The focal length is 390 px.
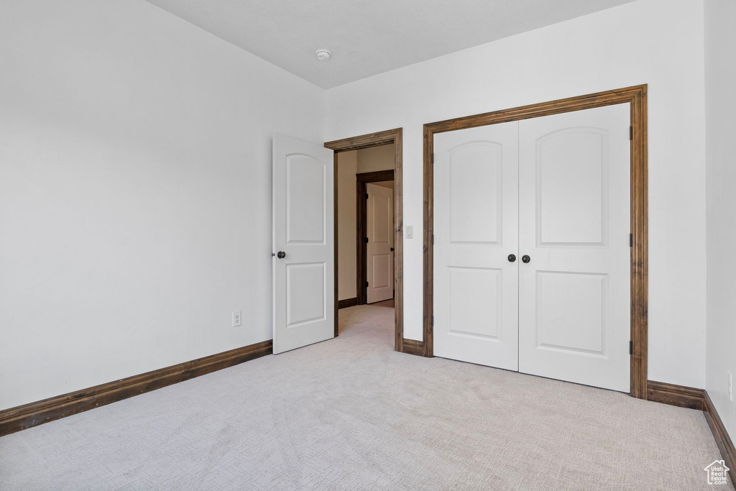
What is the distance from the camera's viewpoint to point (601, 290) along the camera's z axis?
108 inches

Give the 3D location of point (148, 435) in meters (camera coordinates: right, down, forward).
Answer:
(-1.17, 1.01, 2.07)

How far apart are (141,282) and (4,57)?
1.46m

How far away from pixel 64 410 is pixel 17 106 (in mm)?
1752

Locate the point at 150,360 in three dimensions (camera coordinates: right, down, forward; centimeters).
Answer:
(-152, 80, 272)

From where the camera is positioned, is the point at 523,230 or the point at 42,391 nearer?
the point at 42,391

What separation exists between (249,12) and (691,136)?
307 cm

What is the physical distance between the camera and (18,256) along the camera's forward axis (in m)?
2.15

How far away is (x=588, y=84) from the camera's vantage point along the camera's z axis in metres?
2.79

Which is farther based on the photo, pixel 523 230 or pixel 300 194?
pixel 300 194

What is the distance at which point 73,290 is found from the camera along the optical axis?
235 cm

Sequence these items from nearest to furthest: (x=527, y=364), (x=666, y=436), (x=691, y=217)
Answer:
(x=666, y=436) → (x=691, y=217) → (x=527, y=364)

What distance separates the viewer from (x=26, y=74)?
2184 millimetres

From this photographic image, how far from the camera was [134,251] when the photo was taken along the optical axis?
8.66 ft

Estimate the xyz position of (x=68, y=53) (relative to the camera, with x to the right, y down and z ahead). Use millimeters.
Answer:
(-1799, -1153, 2340)

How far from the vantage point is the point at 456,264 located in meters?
3.37

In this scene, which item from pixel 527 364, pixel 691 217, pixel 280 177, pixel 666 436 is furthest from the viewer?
pixel 280 177

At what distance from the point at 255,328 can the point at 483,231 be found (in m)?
2.16

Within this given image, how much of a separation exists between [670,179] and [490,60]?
63.3 inches

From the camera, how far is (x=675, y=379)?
2.48 metres

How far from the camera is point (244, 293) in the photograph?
3.40 meters

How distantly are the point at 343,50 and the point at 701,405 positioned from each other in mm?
3625

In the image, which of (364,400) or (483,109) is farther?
(483,109)
